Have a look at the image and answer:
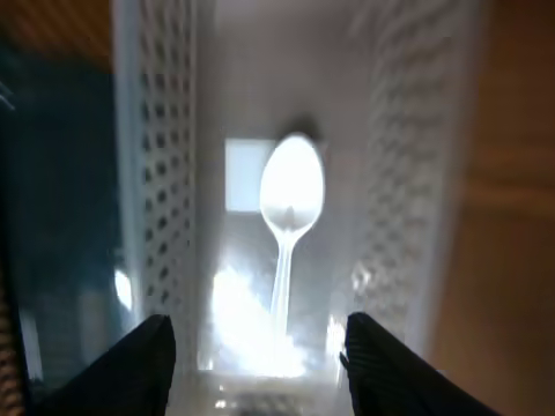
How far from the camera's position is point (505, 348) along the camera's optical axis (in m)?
0.266

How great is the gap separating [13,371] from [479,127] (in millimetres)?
342

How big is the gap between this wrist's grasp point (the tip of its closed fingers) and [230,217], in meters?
0.154

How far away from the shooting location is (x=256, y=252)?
0.821 ft

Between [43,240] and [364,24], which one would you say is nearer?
[364,24]

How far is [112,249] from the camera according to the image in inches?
9.86

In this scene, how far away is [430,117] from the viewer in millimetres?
228

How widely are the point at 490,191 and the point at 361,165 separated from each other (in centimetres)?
8.1

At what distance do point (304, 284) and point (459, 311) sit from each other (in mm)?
106

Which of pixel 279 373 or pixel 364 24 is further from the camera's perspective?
pixel 279 373

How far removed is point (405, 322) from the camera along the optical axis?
0.863ft

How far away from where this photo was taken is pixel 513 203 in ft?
0.789

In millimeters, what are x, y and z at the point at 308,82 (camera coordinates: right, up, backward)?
(18, 74, -222)

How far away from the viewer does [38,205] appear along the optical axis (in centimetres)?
24.0

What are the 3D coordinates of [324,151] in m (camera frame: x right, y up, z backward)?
(0.028, 0.034, -0.233)

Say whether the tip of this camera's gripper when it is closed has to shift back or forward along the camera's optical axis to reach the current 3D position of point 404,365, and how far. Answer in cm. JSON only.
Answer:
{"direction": "back", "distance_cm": 2.8}

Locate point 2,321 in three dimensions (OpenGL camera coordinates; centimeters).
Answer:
(-18.0, -7.5, -23.3)

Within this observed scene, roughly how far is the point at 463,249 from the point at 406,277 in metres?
0.040

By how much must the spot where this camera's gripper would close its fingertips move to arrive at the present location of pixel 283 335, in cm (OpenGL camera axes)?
(1.1, -5.6, -17.1)

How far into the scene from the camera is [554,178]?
0.774 ft

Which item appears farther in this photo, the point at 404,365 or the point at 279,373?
the point at 279,373

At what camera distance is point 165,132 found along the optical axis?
0.591 feet

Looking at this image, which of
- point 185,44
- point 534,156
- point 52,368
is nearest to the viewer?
point 185,44

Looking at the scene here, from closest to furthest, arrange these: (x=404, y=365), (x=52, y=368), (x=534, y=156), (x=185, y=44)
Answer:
(x=404, y=365) → (x=185, y=44) → (x=534, y=156) → (x=52, y=368)

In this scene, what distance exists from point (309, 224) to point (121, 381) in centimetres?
18.9

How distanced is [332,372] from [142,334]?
225mm

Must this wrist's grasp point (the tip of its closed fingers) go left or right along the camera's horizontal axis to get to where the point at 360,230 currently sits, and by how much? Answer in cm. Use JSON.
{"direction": "right", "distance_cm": 5.9}
